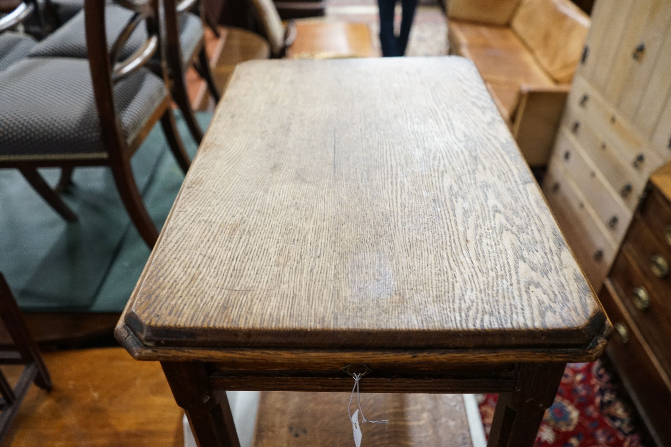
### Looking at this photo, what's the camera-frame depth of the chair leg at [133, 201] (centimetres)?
134.2 cm

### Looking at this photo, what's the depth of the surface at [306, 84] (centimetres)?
115.9 cm

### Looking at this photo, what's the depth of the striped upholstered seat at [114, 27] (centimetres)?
159.0 cm

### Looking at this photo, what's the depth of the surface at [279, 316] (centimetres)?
78.3 cm

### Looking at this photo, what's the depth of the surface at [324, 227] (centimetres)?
87.0 cm

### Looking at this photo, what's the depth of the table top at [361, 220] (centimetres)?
87.8 cm

